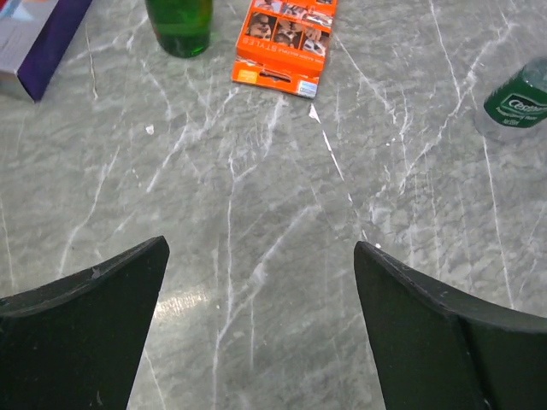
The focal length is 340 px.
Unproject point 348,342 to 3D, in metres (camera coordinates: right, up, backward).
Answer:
(0.068, -0.121, -0.297)

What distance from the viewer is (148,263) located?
0.420ft

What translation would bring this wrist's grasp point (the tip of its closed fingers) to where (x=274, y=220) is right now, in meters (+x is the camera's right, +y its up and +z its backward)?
(0.008, 0.004, -0.177)

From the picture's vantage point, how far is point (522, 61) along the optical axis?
462 mm

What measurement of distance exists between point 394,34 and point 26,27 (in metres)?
0.421

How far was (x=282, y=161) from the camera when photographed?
13.81 inches

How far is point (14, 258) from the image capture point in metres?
0.281

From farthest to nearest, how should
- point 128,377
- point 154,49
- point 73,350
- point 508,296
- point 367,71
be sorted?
point 367,71 → point 154,49 → point 508,296 → point 128,377 → point 73,350

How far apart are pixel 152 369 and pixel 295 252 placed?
156 mm

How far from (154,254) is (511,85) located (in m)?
0.386

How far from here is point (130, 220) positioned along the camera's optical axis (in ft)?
1.004

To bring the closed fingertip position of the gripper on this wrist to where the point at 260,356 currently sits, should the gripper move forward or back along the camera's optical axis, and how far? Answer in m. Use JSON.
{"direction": "forward", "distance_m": 0.133}

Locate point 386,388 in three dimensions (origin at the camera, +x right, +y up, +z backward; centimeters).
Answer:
(3.6, -5.8, -10.5)

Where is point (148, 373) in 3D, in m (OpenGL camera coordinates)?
(-0.100, -0.134, -0.266)

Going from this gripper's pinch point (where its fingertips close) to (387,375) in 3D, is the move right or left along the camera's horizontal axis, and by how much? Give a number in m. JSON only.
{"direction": "right", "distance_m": 0.042}

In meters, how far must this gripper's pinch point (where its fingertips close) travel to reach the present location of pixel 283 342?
0.172

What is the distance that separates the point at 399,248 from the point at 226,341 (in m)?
0.189

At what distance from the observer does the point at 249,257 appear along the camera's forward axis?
0.311 m

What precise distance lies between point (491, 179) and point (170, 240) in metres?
0.360

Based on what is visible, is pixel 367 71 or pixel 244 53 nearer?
pixel 244 53

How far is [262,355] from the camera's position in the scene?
283mm

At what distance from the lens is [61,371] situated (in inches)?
3.00

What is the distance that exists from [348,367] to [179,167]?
0.242 meters

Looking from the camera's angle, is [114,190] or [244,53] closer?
[114,190]

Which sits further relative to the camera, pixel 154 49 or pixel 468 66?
pixel 468 66

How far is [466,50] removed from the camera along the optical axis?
1.484 ft

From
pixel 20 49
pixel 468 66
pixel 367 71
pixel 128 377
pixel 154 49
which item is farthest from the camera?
pixel 468 66
